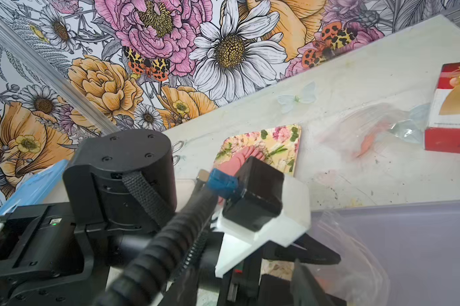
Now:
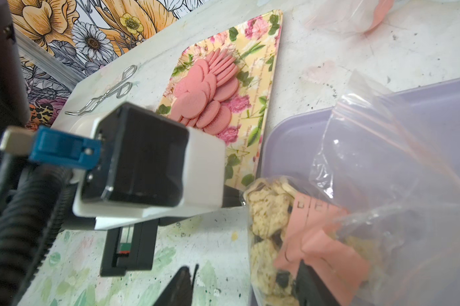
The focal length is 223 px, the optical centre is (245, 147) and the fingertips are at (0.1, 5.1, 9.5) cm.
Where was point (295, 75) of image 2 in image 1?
[308, 176]
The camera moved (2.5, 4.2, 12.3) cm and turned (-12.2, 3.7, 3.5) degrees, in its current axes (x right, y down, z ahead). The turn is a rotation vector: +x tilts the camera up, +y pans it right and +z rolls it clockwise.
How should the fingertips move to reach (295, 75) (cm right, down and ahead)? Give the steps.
Same point in image 1: (308, 176)
Lens distortion: small, but non-square pixels can throw off triangulation
Depth ~ 28.1 cm
Right of the camera ~ 6.3 cm
Down from the camera ~ -8.5 cm
Offset = (right, down, depth) - fingertips = (6.3, -8.5, 28.1) - (0.1, 5.1, 9.5) = (6.2, -13.6, 18.6) cm
Is that point where the fingertips would close? no
